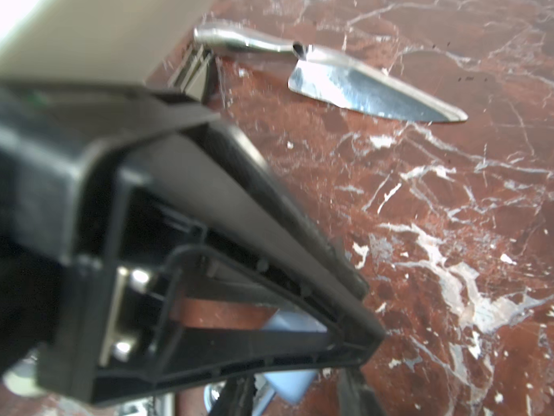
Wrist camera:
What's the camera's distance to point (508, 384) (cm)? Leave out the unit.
12.6

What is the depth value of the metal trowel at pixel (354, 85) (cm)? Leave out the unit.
24.9

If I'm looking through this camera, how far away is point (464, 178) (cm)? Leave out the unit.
19.6

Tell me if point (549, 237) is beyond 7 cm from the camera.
Yes.

